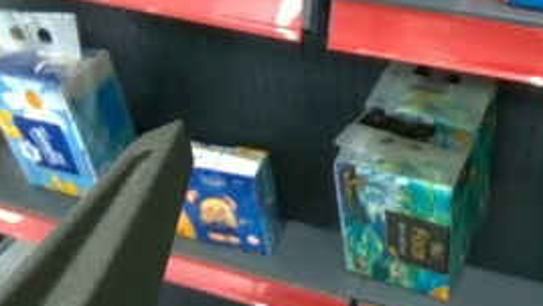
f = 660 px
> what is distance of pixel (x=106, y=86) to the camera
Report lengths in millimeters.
859
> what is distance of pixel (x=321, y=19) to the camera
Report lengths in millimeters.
526
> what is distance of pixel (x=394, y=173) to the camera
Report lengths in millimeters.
645
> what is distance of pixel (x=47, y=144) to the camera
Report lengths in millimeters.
862
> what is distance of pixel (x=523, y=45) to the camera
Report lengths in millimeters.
460
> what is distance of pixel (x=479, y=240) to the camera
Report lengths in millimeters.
790
